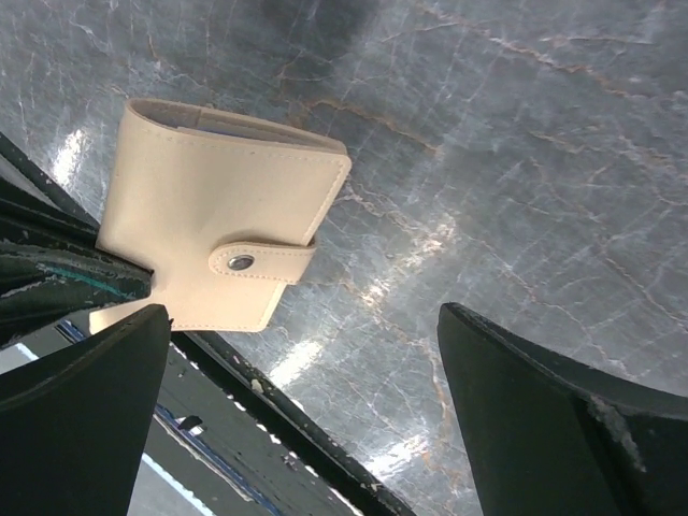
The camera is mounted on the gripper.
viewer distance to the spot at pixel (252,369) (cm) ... 30
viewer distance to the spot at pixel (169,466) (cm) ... 36
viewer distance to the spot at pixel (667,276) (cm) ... 21
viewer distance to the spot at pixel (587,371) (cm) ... 9
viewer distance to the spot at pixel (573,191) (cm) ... 20
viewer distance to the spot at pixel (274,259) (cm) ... 18
